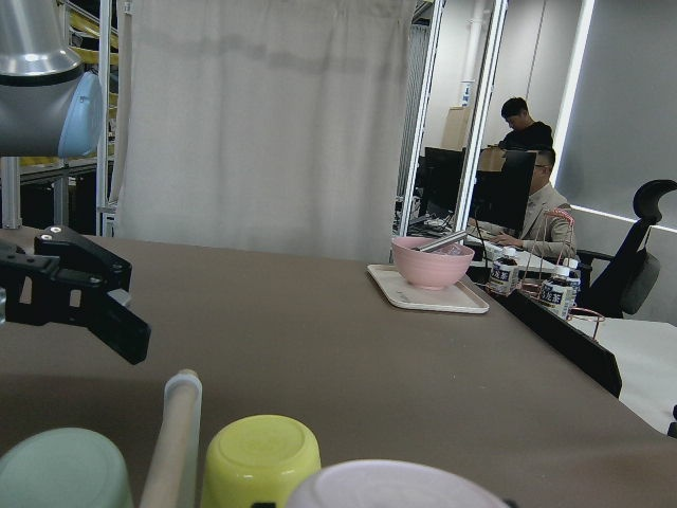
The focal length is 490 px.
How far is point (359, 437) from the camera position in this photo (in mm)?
541

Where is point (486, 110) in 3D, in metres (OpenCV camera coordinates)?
(0.388, -0.376, 1.297)

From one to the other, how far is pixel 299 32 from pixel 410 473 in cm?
191.5

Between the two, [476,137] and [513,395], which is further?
[476,137]

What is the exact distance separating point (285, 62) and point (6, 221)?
3.550 feet

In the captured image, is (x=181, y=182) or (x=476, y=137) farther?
(x=181, y=182)

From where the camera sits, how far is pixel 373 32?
184.7 centimetres

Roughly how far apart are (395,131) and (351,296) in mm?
1073

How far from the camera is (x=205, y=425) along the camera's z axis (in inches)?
20.84

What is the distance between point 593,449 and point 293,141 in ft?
5.105

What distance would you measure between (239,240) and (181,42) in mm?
760

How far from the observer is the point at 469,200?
1349 millimetres

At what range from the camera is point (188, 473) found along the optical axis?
22.5 cm

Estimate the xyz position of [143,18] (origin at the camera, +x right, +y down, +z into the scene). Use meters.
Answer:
(-0.709, -0.845, 1.763)

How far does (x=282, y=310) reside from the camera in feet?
2.983

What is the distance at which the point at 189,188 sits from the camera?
1.890m

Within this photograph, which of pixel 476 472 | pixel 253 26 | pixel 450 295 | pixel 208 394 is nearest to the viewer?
pixel 476 472

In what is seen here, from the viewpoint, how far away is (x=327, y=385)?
0.649 metres

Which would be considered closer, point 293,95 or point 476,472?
point 476,472

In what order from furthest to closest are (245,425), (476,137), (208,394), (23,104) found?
1. (476,137)
2. (23,104)
3. (208,394)
4. (245,425)

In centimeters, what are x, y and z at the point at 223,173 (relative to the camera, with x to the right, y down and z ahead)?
(-44.9, -30.7, 189.3)

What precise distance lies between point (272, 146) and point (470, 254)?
998 millimetres

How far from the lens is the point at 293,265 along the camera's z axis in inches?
48.62
